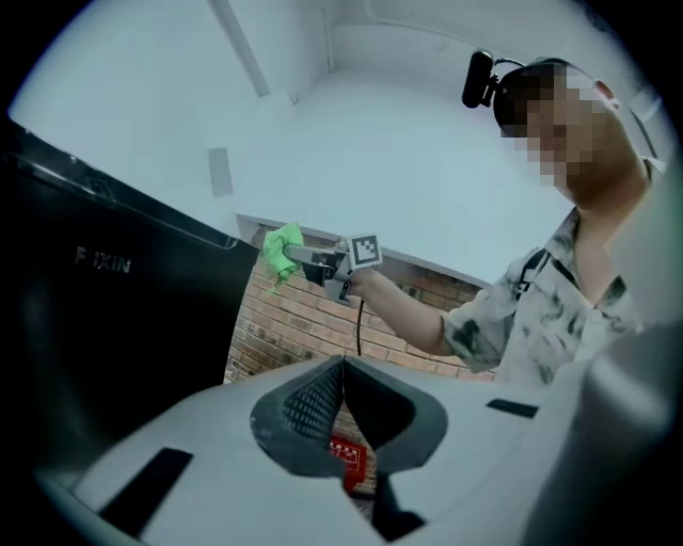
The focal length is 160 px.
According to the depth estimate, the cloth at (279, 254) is 30.7 cm from the camera.
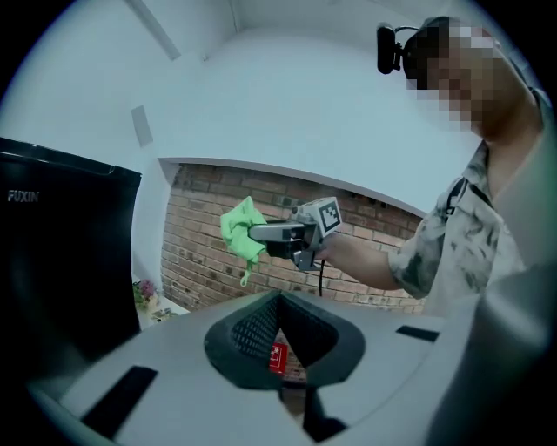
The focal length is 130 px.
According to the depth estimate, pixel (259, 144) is 49.3 cm from the camera.
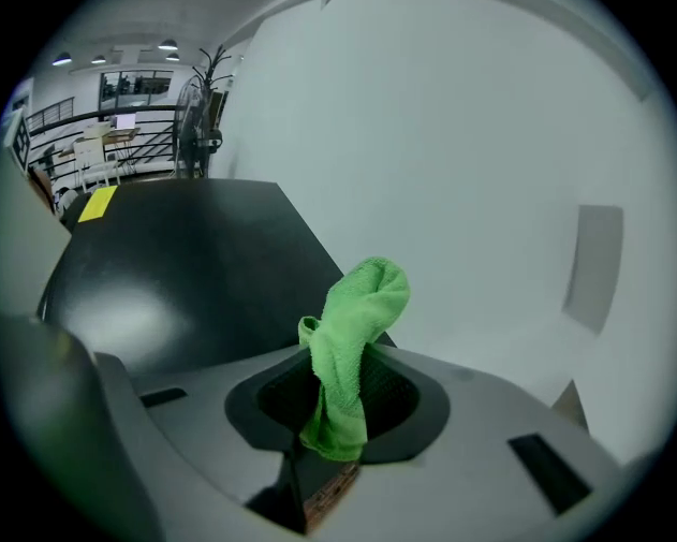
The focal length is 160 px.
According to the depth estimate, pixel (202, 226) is 16.7 cm from the camera.
